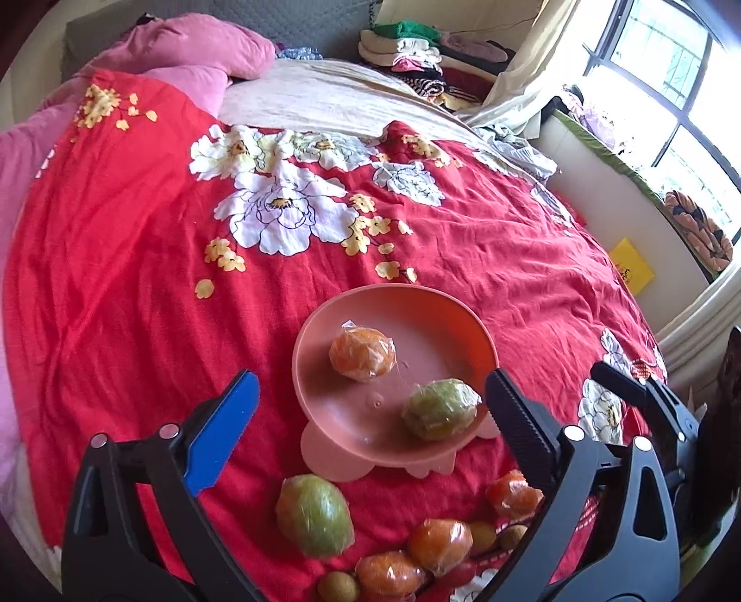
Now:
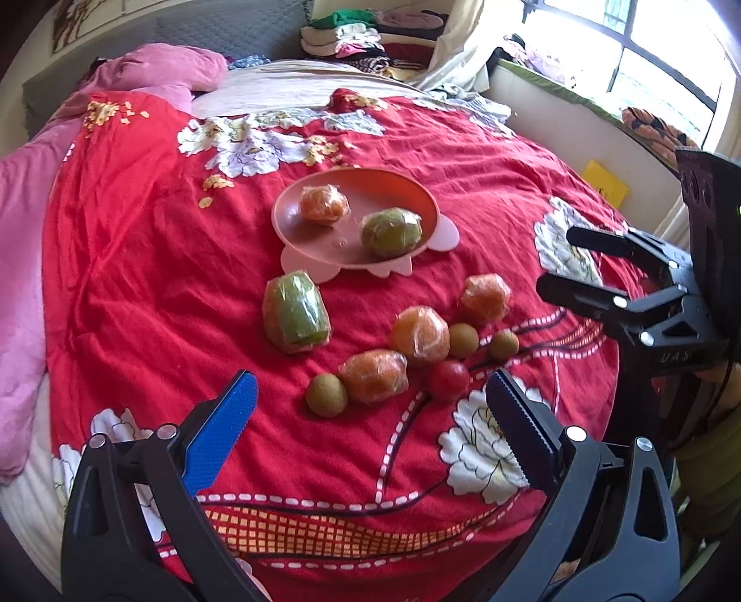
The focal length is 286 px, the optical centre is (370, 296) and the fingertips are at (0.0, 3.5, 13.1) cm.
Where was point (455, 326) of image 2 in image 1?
[478, 523]
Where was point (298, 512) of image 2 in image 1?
out of view
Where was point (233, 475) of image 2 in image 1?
out of view
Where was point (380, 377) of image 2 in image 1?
[396, 594]
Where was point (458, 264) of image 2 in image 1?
[501, 446]
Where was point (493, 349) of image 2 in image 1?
[503, 540]
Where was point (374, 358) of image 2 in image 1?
[394, 577]
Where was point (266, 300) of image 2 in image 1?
[282, 509]
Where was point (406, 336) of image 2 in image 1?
[431, 557]
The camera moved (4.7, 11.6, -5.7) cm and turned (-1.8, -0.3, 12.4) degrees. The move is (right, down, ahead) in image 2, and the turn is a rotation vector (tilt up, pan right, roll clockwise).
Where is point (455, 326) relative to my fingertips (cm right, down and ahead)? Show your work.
Match in image 1: (478, 523)
Lens distortion: too large to triangulate
Estimated depth: about 20.0 cm
Right of the camera: about 6.2 cm
Down from the camera: about 2.2 cm
From the fingertips = (right, down, depth) - fingertips = (6.2, 2.2, 20.0) - (0.0, 3.5, 13.1) = (6.2, -1.3, 6.9) cm
Between the fingers? no
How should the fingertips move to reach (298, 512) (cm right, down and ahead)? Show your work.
Match in image 1: out of view, so can't triangulate
Estimated depth: about 11.8 cm
Right of the camera: about -3.9 cm
Down from the camera: about 11.7 cm
From the fingertips = (right, down, depth) - fingertips = (-3.9, 11.7, 11.8) - (0.0, 3.5, 13.1) = (-3.9, 8.2, -1.3) cm
Between the fingers? no
